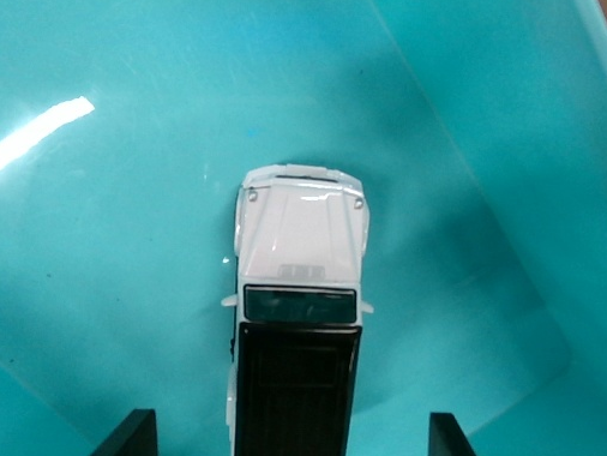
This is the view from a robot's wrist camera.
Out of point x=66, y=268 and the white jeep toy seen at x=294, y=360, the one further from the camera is point x=66, y=268.
